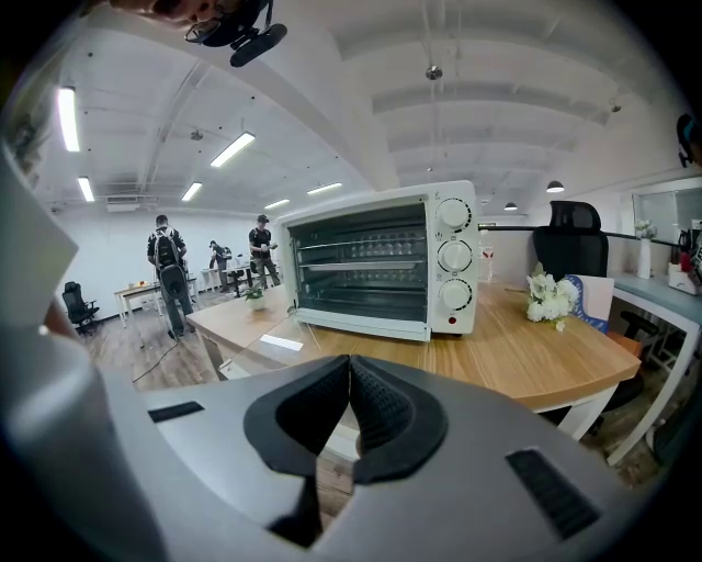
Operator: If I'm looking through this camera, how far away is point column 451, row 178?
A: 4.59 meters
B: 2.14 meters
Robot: A: 4.59 meters
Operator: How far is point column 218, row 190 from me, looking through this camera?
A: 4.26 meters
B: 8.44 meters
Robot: A: 4.26 meters
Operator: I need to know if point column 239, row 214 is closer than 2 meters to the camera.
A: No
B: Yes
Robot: A: No
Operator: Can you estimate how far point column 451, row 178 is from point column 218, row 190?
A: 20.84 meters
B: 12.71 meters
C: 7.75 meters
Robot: C: 7.75 meters
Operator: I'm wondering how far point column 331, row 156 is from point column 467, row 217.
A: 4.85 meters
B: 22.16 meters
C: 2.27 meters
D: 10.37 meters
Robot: A: 4.85 meters
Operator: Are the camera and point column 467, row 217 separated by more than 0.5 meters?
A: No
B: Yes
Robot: A: No
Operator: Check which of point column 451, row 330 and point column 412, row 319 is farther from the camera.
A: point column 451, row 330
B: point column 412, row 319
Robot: B: point column 412, row 319
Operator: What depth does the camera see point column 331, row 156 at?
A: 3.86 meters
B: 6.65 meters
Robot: A: 3.86 meters
